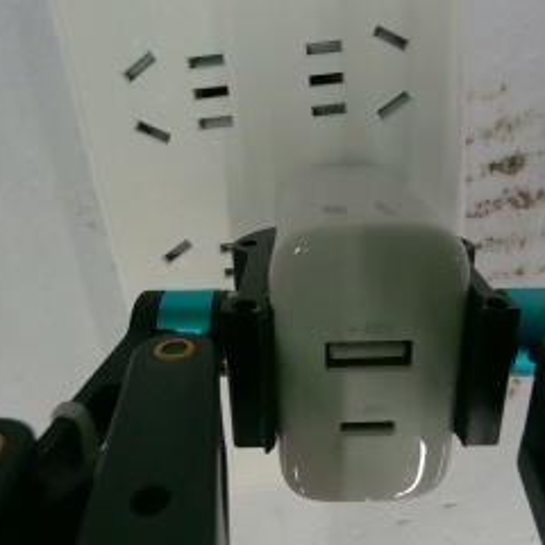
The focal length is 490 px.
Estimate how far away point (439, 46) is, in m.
0.103
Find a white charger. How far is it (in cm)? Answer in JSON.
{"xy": [371, 262], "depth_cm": 7.9}
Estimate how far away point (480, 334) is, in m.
0.081
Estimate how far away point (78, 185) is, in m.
0.141
